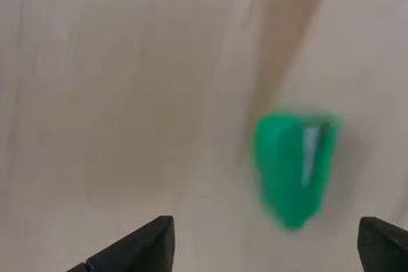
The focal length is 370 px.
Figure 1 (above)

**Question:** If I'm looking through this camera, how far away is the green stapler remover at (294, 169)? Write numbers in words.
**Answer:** one hundred twenty-six millimetres

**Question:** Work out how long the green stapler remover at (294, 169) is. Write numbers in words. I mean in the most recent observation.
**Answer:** forty-one millimetres

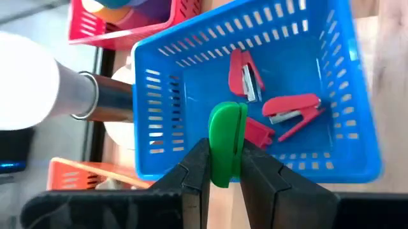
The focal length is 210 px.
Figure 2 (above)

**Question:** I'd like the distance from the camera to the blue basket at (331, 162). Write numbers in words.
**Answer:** one hundred seventeen millimetres

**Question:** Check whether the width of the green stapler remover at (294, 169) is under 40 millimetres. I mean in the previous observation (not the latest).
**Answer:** yes

